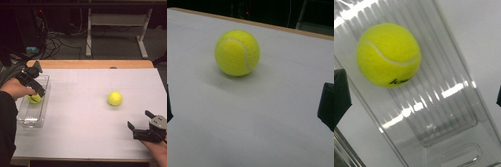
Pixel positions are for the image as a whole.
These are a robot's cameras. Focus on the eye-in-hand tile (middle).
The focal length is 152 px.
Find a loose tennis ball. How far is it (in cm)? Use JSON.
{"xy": [237, 52], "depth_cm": 19.5}
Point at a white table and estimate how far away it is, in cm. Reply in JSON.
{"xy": [278, 115], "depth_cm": 17.8}
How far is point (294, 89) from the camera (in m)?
0.215
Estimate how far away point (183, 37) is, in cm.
35.1
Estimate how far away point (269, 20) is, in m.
1.623
